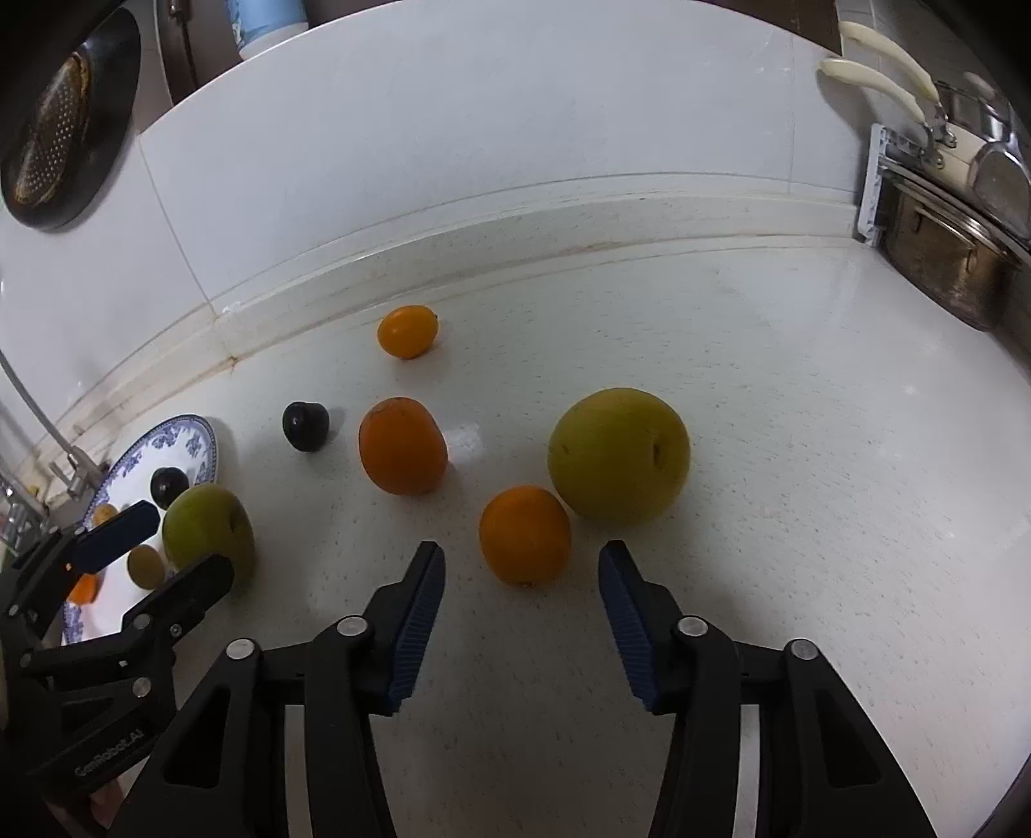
- In a pixel editor, which arrow, left or right, would you hold to drag a marker placed on the yellow-green fruit near (620, 446) over to the dark fruit near (306, 420)?
Options: left | right
- left
- Sweeping your eyes across the image from right to left, which do you reach first, the dark fruit near (306, 420) or the yellow-green fruit near (620, 446)?
Options: the yellow-green fruit | the dark fruit
- the yellow-green fruit
- Which half of the picture (right or left) would you mask so that the part of the plate near (184, 440) stays visible?
Options: right | left
- right
- Which side of the plate near (184, 440) would you tap to send it toward the middle of the picture, right or left?
Options: right | left
- left
- Someone says the yellow-green fruit near (620, 446) is nearer to the camera than the dark fruit near (306, 420). Are they right?
Options: no | yes
- yes
